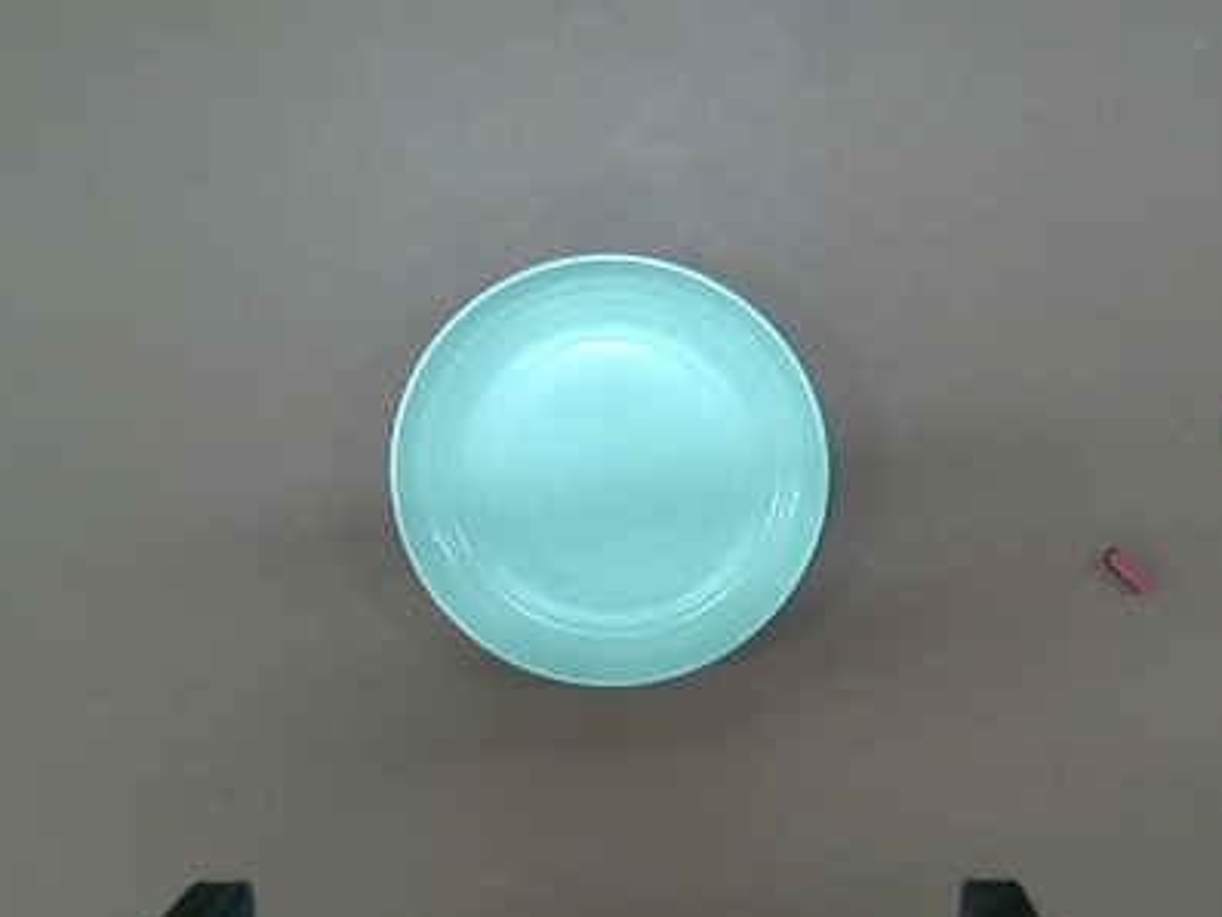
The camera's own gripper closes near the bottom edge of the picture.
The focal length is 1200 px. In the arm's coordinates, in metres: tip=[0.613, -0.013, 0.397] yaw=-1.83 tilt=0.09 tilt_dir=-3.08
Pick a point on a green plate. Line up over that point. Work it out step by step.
Green plate: pixel (611, 441)
Spot straight below the gripper: (640, 444)
Offset right in the picture ≈ -0.014 m
Offset up in the picture ≈ 0.002 m
Picture right, in the arm's axes = (cos(yaw), sin(yaw)) = (cos(-1.83), sin(-1.83)) = (-0.256, -0.967)
Picture up, in the arm's axes = (-sin(yaw), cos(yaw)) = (0.967, -0.256)
Move = offset right × picture right + offset up × picture up = -0.014 × (-0.256, -0.967) + 0.002 × (0.967, -0.256) = (0.006, 0.013) m
New position = tip + move = (0.613, -0.013) + (0.006, 0.013) = (0.619, 0.000) m
Distance to move = √(0.006² + 0.013²) = 0.014 m
Lined up before the move (within 0.02 m)? 0.014 < 0.02, so yes
